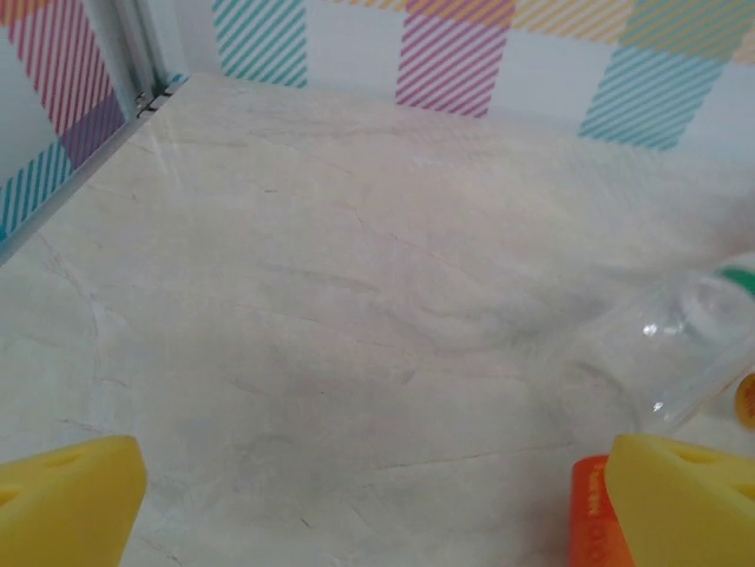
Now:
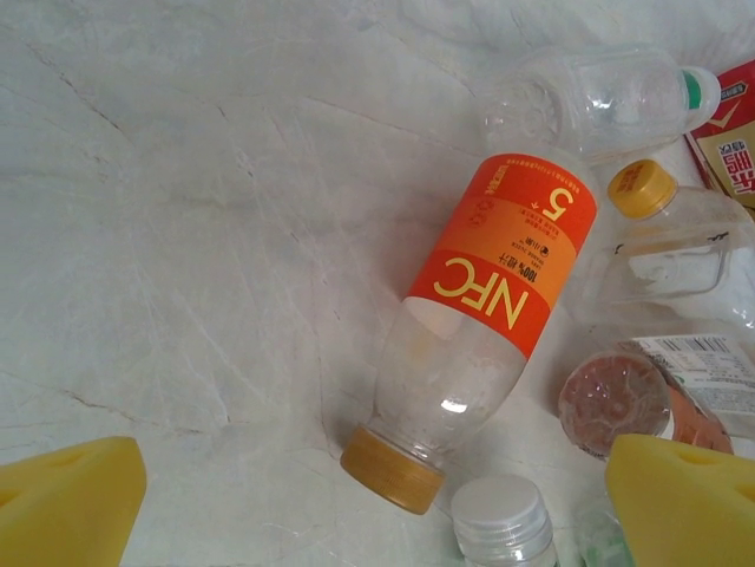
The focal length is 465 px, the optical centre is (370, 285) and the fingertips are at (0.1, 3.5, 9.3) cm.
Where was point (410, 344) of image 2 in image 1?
out of view
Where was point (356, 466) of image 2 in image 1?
out of view
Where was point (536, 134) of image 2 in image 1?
[611, 407]
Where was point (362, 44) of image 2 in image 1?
[412, 394]
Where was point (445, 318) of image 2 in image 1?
out of view
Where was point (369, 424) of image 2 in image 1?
out of view
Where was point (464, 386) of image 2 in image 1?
out of view
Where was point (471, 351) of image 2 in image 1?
out of view
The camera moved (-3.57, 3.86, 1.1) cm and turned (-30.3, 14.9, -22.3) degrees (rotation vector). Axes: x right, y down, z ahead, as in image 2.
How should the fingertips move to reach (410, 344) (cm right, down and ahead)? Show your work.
In image 1: out of view, so can't triangulate
Estimated depth ≈ 18.3 cm
Right of the camera = (x - centre x) × depth / focal length = (410 - 370) × 18.3 / 465 = 1.6 cm
Down from the camera = (y - centre y) × depth / focal length = (344 - 285) × 18.3 / 465 = 2.3 cm
From the fingertips = (right, down, depth) - fingertips = (1.6, 2.3, 18.3) - (0.1, 3.5, 9.3) = (1.5, -1.2, 9.0) cm
Is that point where the fingertips would close? no
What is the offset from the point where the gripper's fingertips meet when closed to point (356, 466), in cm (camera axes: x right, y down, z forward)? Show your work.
In image 1: out of view, so can't triangulate
Estimated depth ≈ 17.4 cm
Right of the camera = (x - centre x) × depth / focal length = (356 - 370) × 17.4 / 465 = -0.5 cm
Down from the camera = (y - centre y) × depth / focal length = (466 - 285) × 17.4 / 465 = 6.8 cm
From the fingertips = (right, down, depth) - fingertips = (-0.5, 6.8, 17.4) - (0.1, 3.5, 9.3) = (-0.6, 3.3, 8.1) cm
Is that point where the fingertips would close? no
